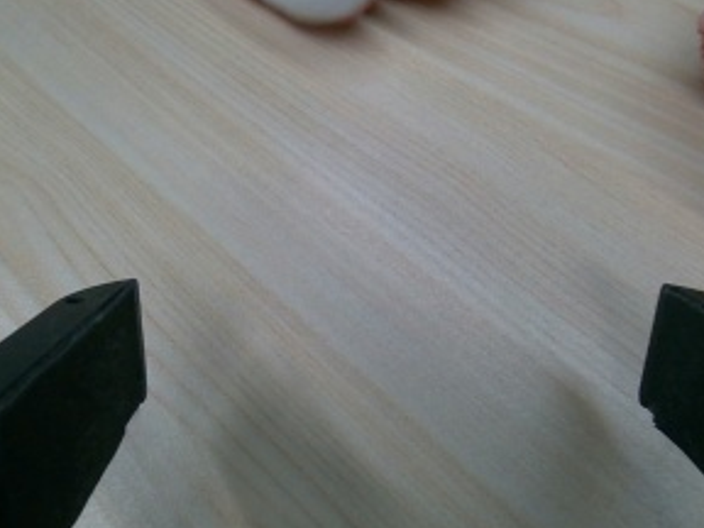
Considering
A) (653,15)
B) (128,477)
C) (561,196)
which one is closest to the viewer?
(128,477)

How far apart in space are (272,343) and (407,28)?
0.103 meters

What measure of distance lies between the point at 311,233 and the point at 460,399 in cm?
5.2

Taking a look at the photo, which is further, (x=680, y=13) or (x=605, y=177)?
(x=680, y=13)

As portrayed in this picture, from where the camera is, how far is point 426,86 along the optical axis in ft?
0.487

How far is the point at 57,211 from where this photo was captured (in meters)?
0.136

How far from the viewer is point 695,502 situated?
10.2 cm

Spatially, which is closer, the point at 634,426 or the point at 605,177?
the point at 634,426

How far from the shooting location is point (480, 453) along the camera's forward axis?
10.7 centimetres

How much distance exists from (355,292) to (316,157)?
0.040 meters

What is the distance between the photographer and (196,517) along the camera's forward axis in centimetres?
10.4

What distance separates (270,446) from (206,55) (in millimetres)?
115

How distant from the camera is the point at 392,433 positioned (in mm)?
110

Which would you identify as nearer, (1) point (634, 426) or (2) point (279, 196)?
(1) point (634, 426)

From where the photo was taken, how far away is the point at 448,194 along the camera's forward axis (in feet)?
0.437

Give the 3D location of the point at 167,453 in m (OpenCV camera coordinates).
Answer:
(-0.038, 0.039, 0.110)

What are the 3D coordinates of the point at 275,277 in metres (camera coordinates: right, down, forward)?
(-0.018, 0.003, 0.126)

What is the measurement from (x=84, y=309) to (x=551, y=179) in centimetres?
11.0

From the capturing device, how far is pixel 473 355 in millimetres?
116

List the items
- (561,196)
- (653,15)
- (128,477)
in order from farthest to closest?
(653,15) > (561,196) > (128,477)

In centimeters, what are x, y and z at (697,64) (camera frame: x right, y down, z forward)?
(9.6, -5.5, 14.8)

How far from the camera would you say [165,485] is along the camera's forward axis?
0.351 feet

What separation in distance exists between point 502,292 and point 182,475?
79mm
